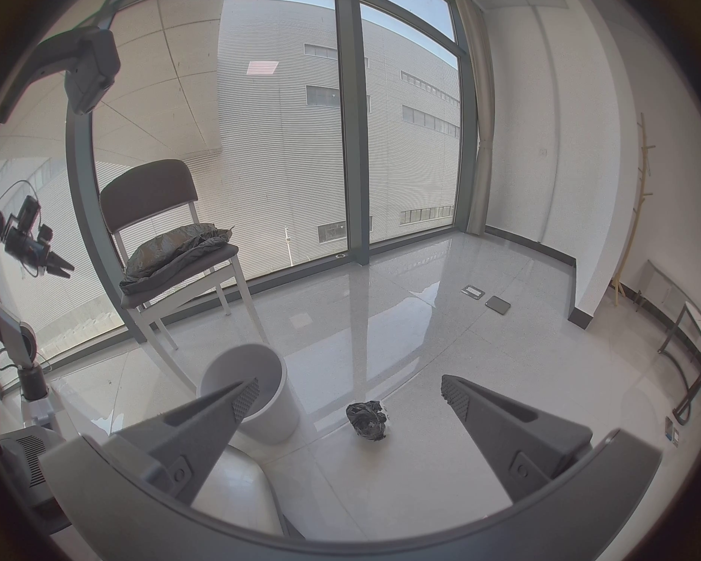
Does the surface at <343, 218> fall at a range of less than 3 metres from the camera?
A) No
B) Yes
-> B
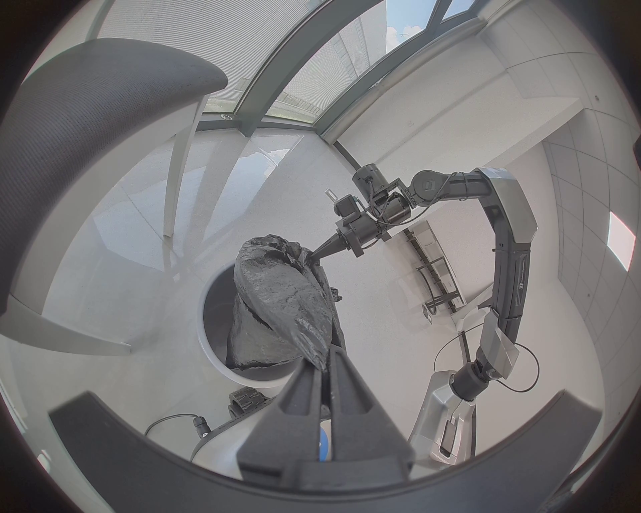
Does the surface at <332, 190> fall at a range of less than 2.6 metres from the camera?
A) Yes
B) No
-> A
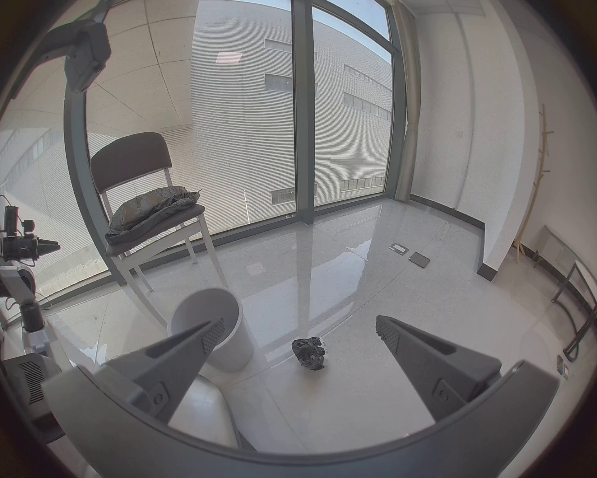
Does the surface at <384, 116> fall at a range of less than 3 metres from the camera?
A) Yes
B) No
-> A
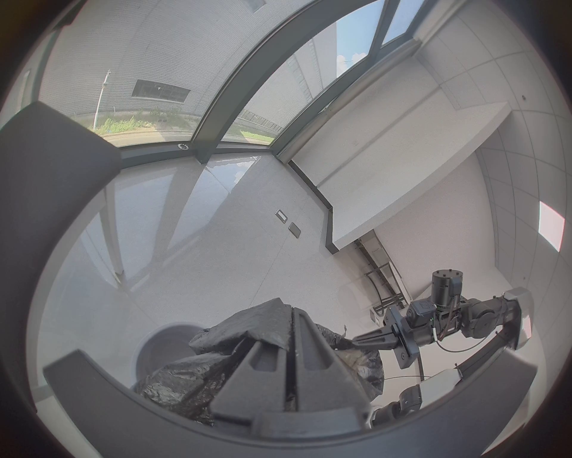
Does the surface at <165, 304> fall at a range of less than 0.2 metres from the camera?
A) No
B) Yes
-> A
